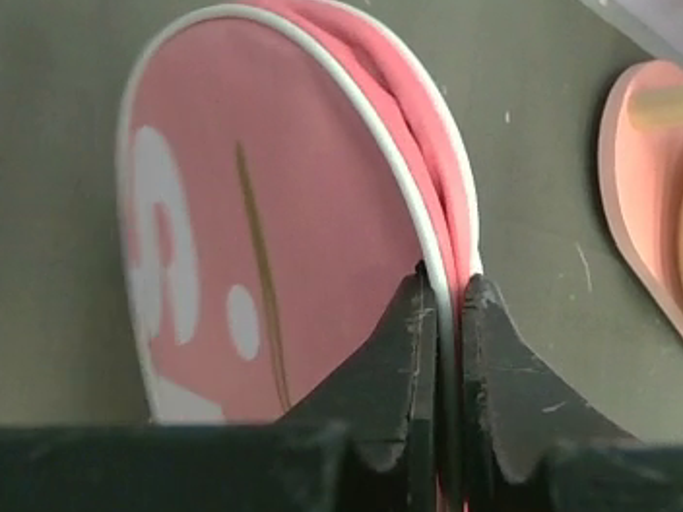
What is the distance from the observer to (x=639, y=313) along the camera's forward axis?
59.9 centimetres

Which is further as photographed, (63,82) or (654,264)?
(654,264)

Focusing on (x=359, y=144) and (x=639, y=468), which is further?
(x=359, y=144)

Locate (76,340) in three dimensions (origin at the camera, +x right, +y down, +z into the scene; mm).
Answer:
(-104, 33, 321)

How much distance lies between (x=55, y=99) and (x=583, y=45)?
0.39 meters

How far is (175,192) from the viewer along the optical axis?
212 millimetres

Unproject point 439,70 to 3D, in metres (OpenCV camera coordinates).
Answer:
(0.060, -0.113, 0.453)

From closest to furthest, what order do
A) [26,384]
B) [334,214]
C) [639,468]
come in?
[639,468]
[334,214]
[26,384]

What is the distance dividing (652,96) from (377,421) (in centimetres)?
51.7

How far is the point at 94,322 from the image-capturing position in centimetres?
32.5

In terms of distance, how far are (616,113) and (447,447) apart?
1.601ft

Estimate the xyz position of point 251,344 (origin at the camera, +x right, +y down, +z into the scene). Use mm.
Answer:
(-23, 23, 205)

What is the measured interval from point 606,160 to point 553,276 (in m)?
0.10

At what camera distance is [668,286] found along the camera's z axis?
570 mm

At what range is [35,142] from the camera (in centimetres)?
31.0

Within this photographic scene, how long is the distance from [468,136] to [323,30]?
0.32 metres

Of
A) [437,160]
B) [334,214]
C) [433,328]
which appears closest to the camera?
[433,328]

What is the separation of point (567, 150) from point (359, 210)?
1.367 feet

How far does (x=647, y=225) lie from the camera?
21.73 inches

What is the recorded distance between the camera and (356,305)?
17.0cm

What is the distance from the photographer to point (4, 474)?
3.6 centimetres

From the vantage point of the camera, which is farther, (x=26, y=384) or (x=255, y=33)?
(x=26, y=384)

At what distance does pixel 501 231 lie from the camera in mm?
490
